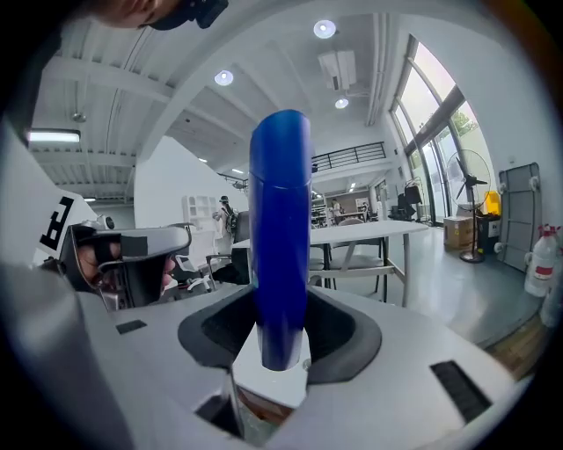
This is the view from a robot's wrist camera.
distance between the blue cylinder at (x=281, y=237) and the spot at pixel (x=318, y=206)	21 feet
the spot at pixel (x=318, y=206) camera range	20 feet
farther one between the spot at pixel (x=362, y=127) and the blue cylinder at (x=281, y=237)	the spot at pixel (x=362, y=127)
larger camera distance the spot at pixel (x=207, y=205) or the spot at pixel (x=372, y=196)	the spot at pixel (x=372, y=196)
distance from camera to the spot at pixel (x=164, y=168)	8 feet
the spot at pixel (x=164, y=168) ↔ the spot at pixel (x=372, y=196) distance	26 feet
